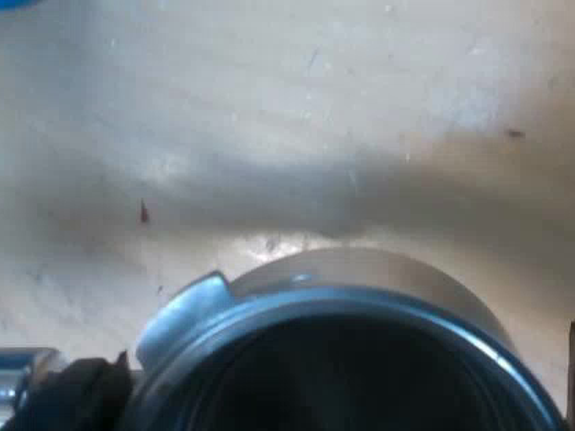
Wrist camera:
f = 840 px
<question>In terms of distance to the camera, which is greater: pixel (74, 275) or pixel (515, 177)? Tell me briefly.</question>
<answer>Pixel (74, 275) is more distant.</answer>
<question>In terms of distance to the camera, which is greater: pixel (480, 203) or pixel (25, 11)? Tell me briefly.</question>
<answer>Pixel (25, 11) is more distant.</answer>
<question>depth from camera for pixel (137, 11)
Tell me briefly.</question>
<answer>The depth is 22.8 centimetres.</answer>
<question>From the camera, how far is pixel (212, 191)? Tell me briefly.</question>
<answer>Around 23.1 centimetres.</answer>
